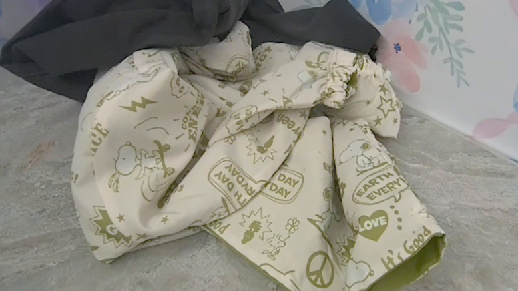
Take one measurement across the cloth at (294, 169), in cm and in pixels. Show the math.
Physical size ≈ 30.6 cm
Opposite edges: (80, 121), (415, 197)
Apparent size = √((415 − 80)² + (197 − 121)²) = 344 px
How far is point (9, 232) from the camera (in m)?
0.435
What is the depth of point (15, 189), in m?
0.477
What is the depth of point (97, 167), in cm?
40.1
